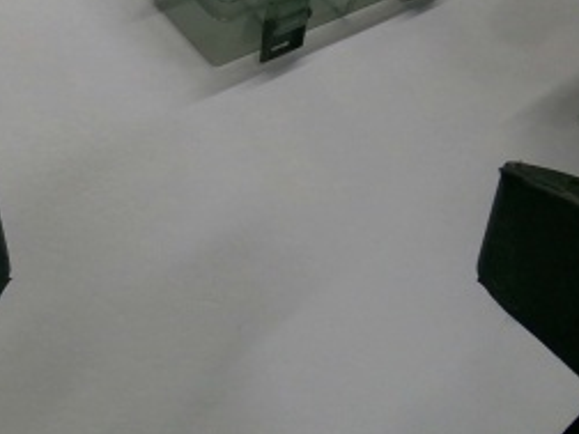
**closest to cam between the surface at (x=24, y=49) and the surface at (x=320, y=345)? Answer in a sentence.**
Between the surface at (x=320, y=345) and the surface at (x=24, y=49), the nearer to the camera turns out to be the surface at (x=320, y=345).

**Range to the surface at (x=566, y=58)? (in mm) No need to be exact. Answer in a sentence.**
Seen from the camera, the surface at (x=566, y=58) lies at a depth of 335mm.

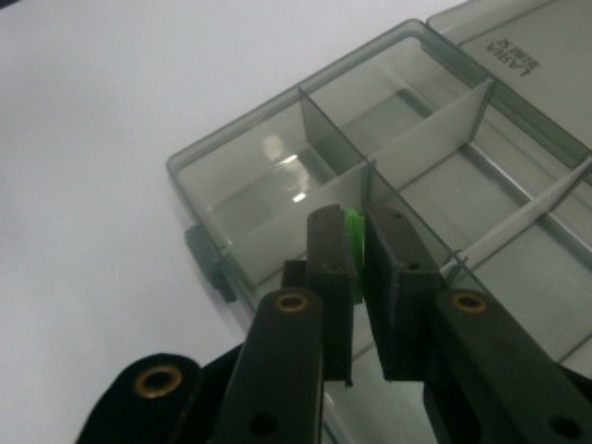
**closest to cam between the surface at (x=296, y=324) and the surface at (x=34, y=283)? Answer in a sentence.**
Between the surface at (x=34, y=283) and the surface at (x=296, y=324), the nearer to the camera turns out to be the surface at (x=296, y=324).

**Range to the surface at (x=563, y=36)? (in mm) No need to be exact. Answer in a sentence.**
Seen from the camera, the surface at (x=563, y=36) lies at a depth of 212mm.

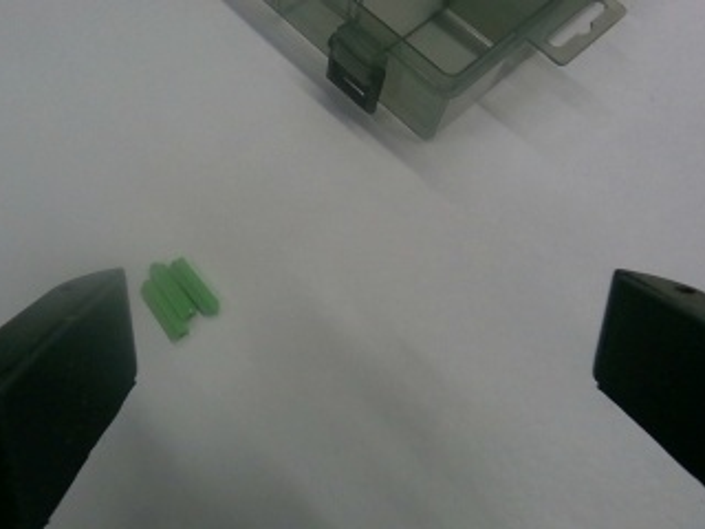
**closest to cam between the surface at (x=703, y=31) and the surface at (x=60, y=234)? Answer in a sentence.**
Between the surface at (x=60, y=234) and the surface at (x=703, y=31), the nearer to the camera turns out to be the surface at (x=60, y=234).

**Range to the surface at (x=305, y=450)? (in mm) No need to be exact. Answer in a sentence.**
Seen from the camera, the surface at (x=305, y=450) lies at a depth of 164mm.

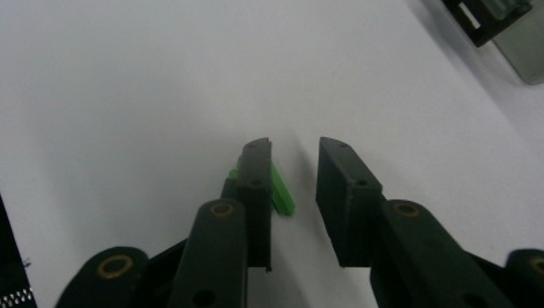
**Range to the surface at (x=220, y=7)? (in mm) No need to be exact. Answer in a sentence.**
Seen from the camera, the surface at (x=220, y=7) lies at a depth of 138mm.

